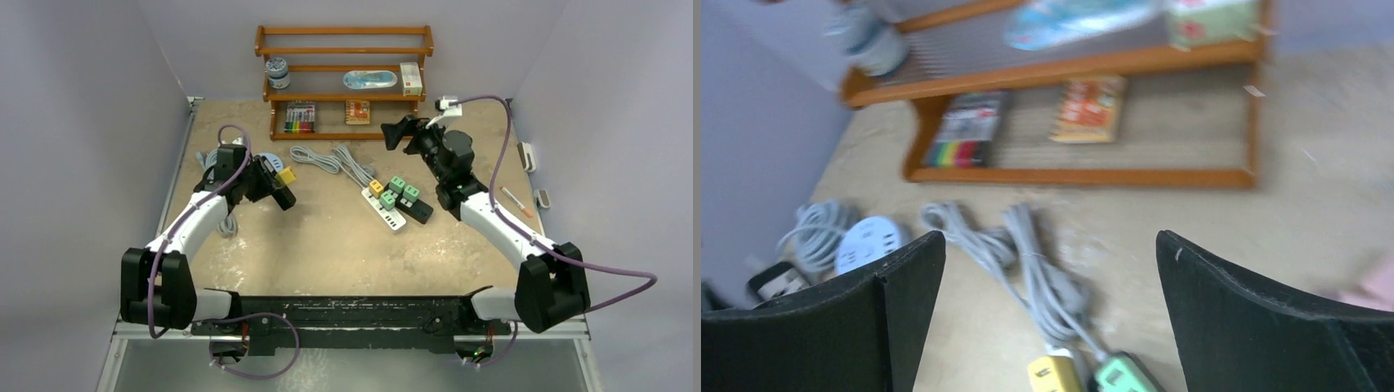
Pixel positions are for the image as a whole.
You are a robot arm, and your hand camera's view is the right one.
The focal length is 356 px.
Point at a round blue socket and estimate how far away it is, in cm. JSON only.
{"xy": [868, 241], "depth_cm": 51.5}
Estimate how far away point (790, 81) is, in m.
0.703
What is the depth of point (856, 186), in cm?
65.2
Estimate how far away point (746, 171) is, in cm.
64.4
